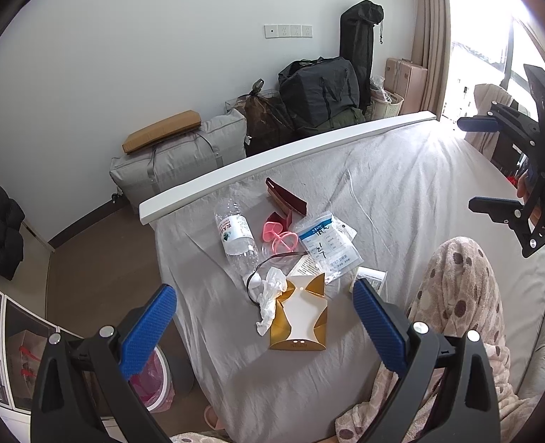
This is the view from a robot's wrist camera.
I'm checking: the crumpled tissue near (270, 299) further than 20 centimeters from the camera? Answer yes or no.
Yes

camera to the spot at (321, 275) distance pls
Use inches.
15.0 inches

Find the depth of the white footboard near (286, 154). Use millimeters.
627 millimeters

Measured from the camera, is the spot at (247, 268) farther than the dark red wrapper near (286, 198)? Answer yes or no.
No

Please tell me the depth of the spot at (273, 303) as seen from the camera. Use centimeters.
36.1 centimeters

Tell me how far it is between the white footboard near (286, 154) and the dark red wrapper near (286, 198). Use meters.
0.189 meters

